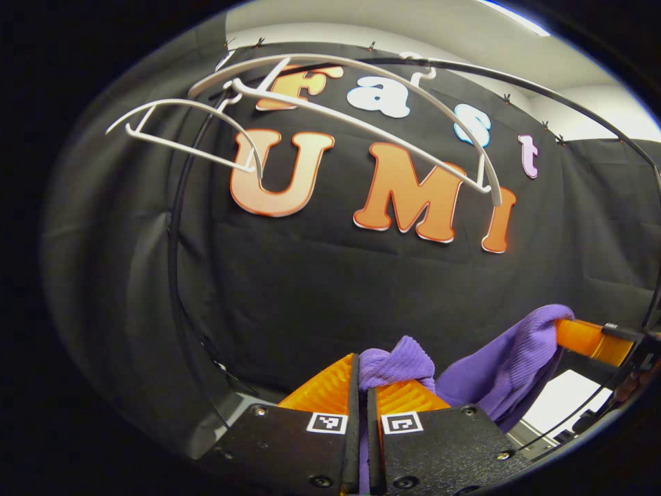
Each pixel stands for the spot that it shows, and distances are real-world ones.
distance between point (522, 158) and point (340, 87) - 76 cm
depth at point (340, 87) - 54 cm
Euclidean distance point (538, 251) to point (339, 156) - 89 cm
lens-to-point (522, 158) distance - 56 cm
point (518, 158) to point (545, 302) straight line - 78 cm
depth to point (339, 156) - 58 cm
